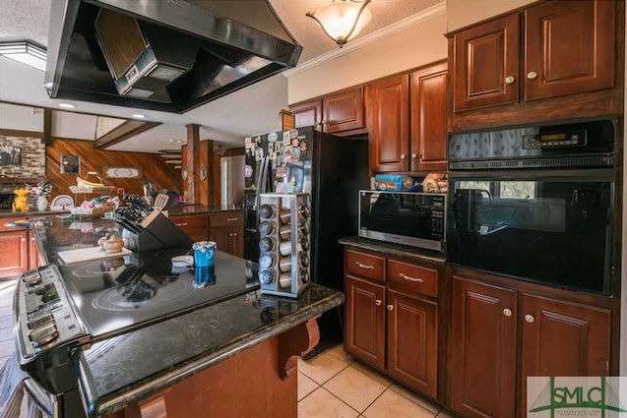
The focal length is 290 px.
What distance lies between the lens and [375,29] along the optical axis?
2.21m

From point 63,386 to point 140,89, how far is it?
119 centimetres

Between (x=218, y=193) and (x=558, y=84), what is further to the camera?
(x=218, y=193)

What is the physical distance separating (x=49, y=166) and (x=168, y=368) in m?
9.25

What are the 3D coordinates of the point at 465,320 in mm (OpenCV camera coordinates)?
(811, 595, 1578)

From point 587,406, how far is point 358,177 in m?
1.91

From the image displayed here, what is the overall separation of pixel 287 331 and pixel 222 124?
509cm

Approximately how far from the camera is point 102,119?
24.1ft

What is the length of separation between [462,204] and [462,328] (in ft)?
2.21

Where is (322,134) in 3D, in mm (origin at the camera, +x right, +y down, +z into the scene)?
(69, -584, 2301)

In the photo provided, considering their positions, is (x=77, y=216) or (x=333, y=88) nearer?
(x=333, y=88)

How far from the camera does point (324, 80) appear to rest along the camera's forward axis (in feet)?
8.86

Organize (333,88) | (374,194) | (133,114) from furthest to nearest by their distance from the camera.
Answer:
(133,114) → (333,88) → (374,194)

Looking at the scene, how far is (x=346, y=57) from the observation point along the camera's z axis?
2522 mm

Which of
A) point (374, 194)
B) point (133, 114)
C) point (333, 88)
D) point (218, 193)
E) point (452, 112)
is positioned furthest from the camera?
point (218, 193)

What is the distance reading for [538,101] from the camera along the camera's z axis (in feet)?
4.42

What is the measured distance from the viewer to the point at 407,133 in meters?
2.13

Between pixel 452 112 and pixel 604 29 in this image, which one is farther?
pixel 452 112

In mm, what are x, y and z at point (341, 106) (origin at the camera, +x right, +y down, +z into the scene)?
(239, -885, 2551)

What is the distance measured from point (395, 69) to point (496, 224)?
137cm

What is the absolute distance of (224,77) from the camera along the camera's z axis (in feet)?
4.54

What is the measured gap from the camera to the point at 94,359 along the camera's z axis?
63 cm

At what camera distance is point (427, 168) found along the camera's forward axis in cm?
205
